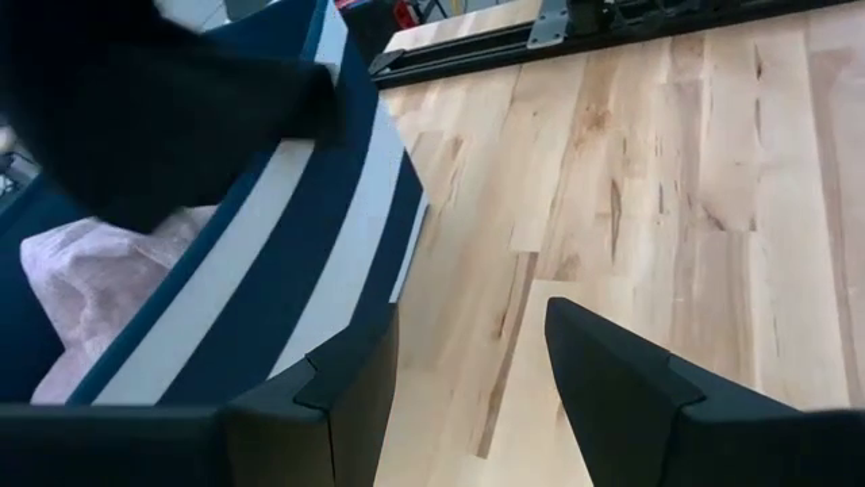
1. How far is it from the fingertips to the pink garment at <97, 265>, in m? Just the number.
0.284
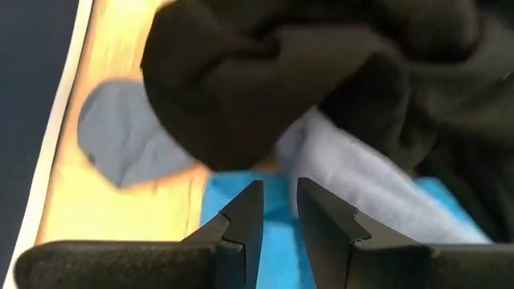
2. How far is it from the fingertips to the big black garment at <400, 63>, in m? Just the number.
0.073
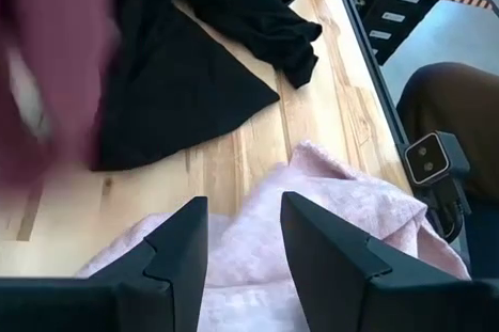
3. How far is it from the fingertips to the pink cloth at <252, 310>, in m? Just the number.
0.128
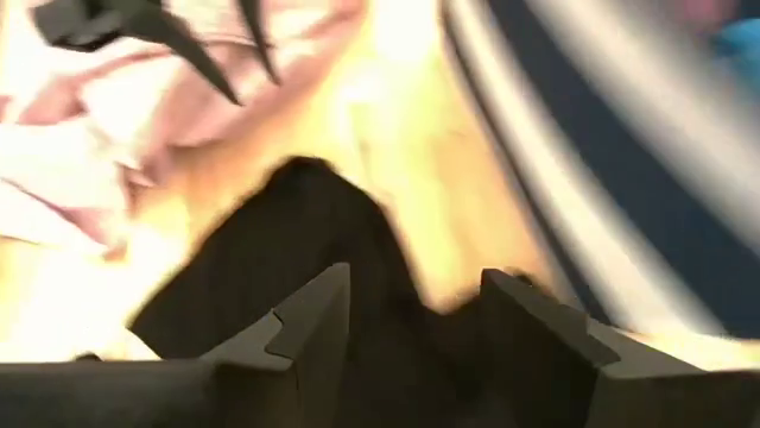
4. How far is it from the fingertips to the pink garment at <101, 107>, in m? Just the number.
0.344
